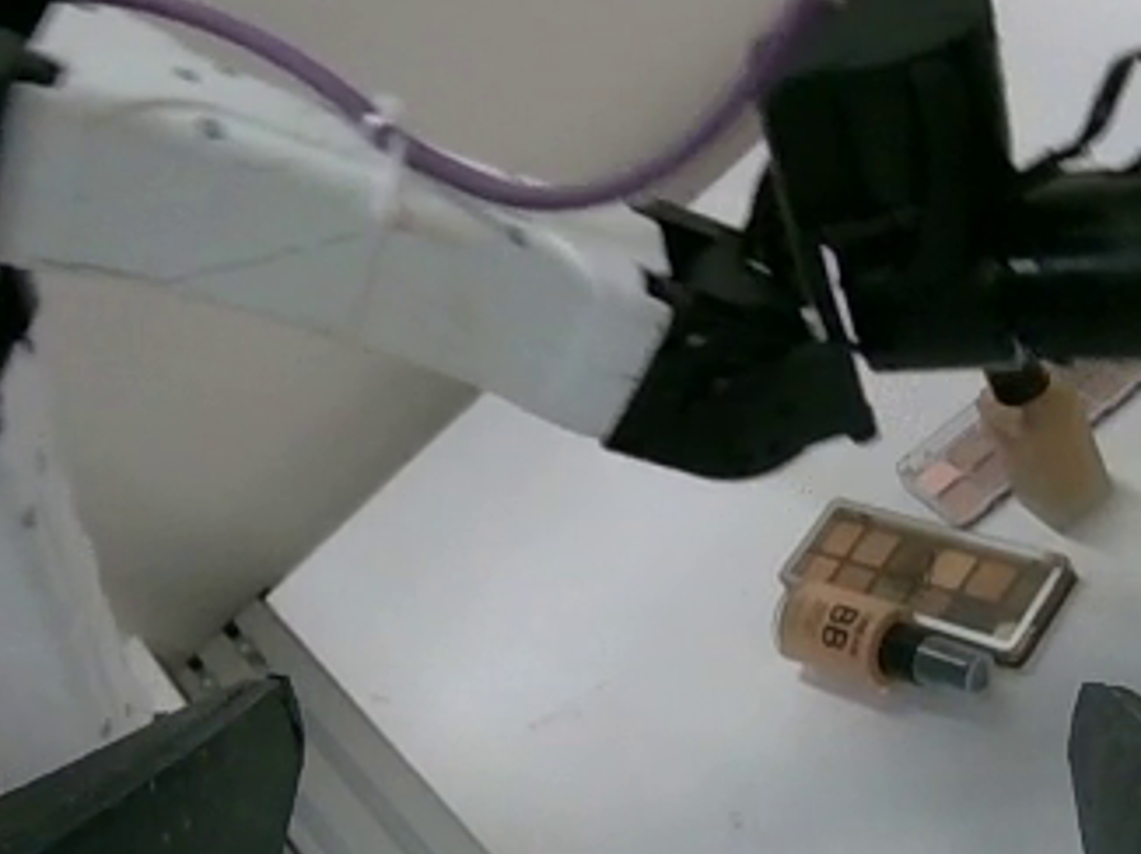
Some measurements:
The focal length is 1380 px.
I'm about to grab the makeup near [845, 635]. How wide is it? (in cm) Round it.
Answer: 3 cm
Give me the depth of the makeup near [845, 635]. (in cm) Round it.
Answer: 56 cm
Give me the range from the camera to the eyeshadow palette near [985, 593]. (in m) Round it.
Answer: 0.58 m
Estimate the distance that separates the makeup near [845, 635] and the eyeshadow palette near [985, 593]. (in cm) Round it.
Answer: 6 cm
